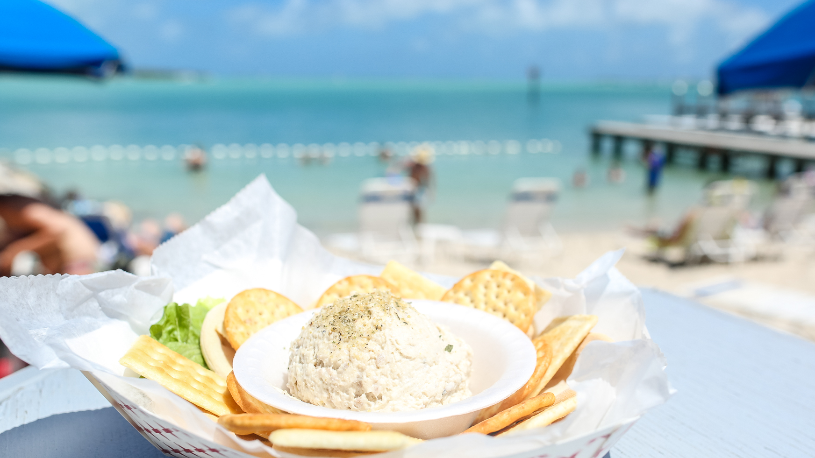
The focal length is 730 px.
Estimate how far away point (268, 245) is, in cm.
38.3
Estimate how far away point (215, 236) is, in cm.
37.7
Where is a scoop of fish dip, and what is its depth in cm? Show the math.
Pixel: (377, 357)
Edge pixels: (291, 352), (469, 363)
Span in the image = sqrt((469 - 291)^2 + (363 - 352)^2) = 178 px
Real span: about 7.3 cm
Depth = focal length * real span / span in the image = 730 * 7.3 / 178 = 29.9 cm
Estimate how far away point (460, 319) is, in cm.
33.9
